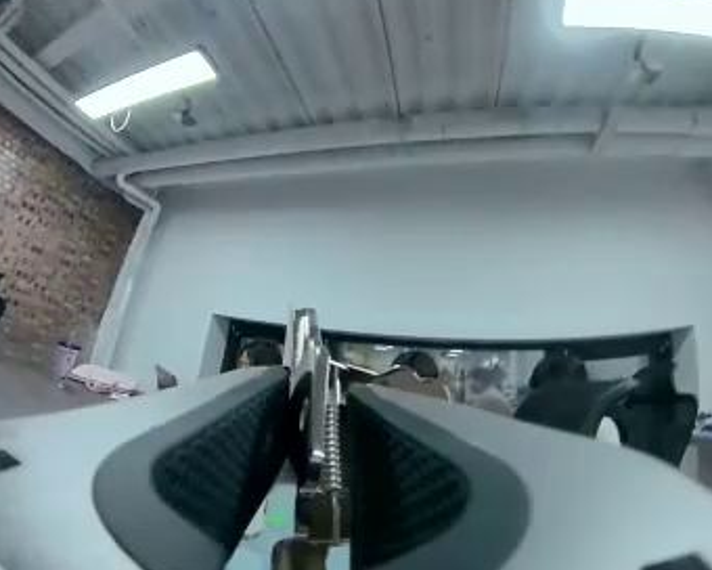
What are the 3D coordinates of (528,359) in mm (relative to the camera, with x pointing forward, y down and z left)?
(2071, 528, -1148)

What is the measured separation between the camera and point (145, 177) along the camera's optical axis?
89.37 inches

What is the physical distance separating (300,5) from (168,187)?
233.1cm

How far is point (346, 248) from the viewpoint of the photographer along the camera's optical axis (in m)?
2.283

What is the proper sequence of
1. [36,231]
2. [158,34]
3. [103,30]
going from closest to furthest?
[103,30] → [158,34] → [36,231]

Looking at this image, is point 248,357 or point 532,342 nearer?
point 248,357

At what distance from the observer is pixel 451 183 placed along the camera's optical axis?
2.235m

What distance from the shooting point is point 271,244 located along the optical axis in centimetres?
240.6

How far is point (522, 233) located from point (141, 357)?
10.045 feet

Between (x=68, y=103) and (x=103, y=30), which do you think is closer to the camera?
(x=103, y=30)

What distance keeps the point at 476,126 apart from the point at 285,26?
1.256m

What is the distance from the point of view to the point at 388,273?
7.155 ft

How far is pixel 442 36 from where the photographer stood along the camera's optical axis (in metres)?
1.440

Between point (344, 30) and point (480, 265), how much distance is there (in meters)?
1.706

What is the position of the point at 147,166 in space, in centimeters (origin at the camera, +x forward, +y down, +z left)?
(203.6, -87.4, 164.9)

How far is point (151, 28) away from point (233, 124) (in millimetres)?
1029

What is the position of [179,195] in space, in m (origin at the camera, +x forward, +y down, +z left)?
(2.725, -0.824, 1.751)

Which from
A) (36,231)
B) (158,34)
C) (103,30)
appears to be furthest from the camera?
(36,231)

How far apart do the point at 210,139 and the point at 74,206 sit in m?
1.380

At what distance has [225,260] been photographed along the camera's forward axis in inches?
96.31

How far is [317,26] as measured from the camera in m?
1.403

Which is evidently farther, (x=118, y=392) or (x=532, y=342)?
(x=532, y=342)

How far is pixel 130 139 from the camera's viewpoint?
7.636 ft
